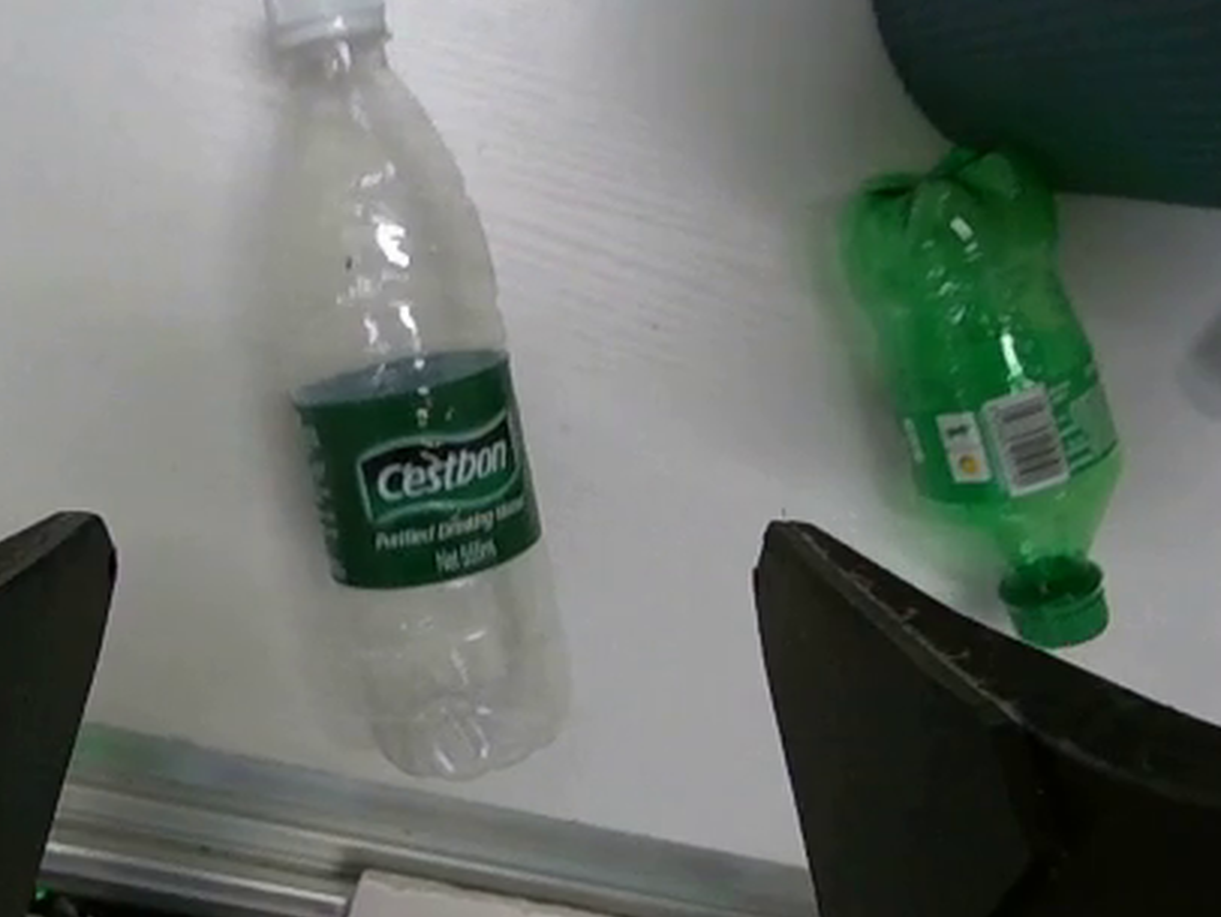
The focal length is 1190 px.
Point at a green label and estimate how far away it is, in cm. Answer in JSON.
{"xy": [416, 446], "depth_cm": 32.2}
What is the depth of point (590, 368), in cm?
38.2
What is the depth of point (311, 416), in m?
0.330
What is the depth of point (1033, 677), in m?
0.092
